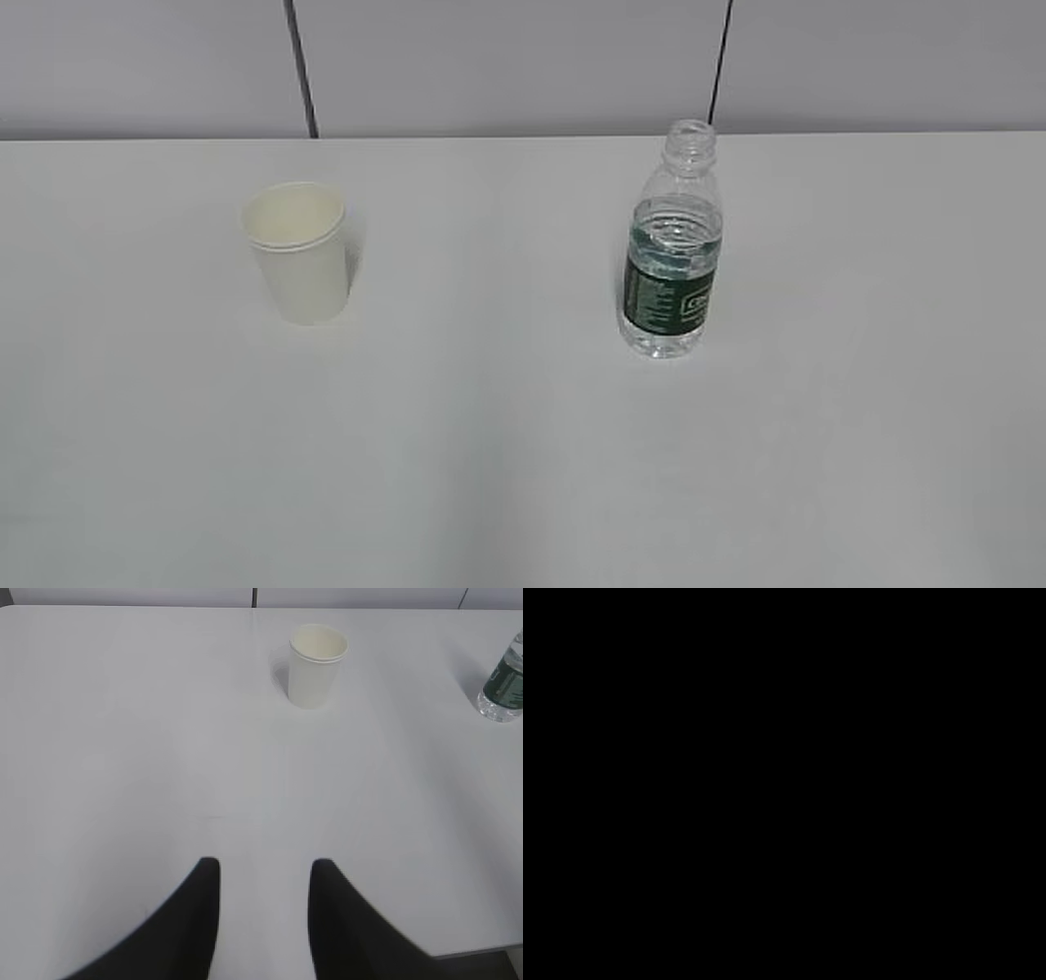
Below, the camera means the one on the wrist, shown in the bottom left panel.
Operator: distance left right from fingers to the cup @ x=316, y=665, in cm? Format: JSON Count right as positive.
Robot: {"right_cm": 5.8}
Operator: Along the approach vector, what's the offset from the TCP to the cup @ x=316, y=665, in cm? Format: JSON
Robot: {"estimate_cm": 37.0}
